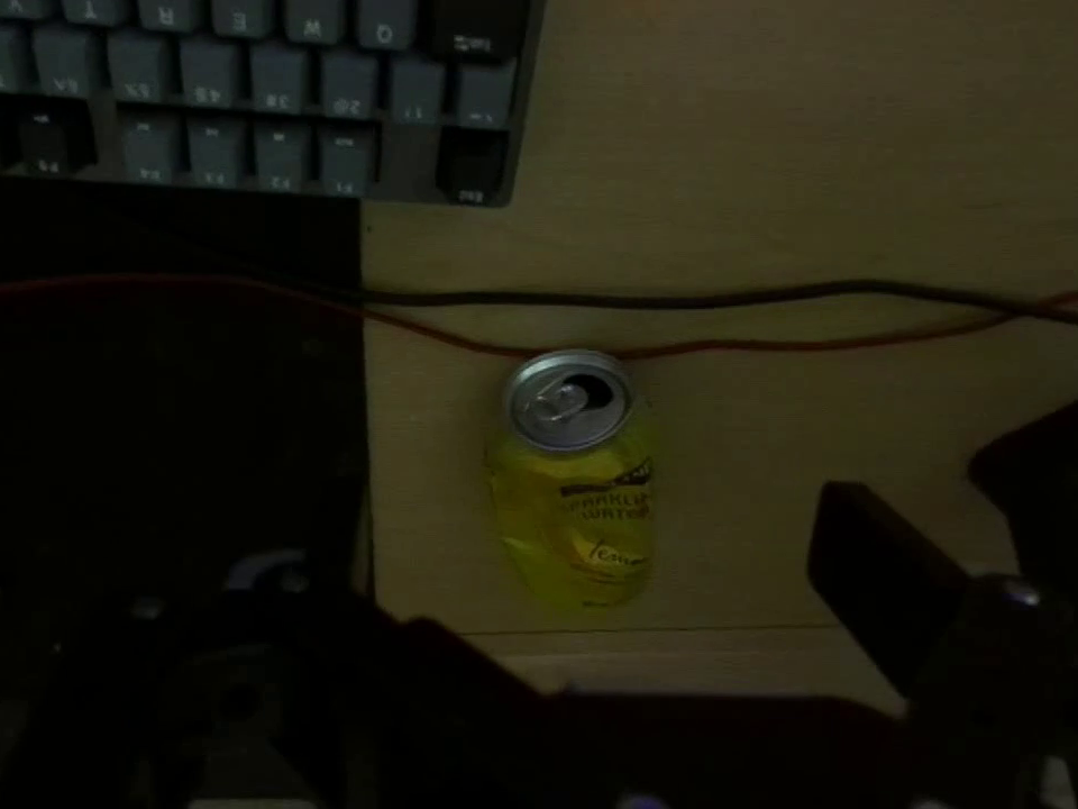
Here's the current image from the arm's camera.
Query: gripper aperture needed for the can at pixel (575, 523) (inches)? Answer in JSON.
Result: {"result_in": 2.8}
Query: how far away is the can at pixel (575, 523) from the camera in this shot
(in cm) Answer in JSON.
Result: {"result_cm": 34.9}
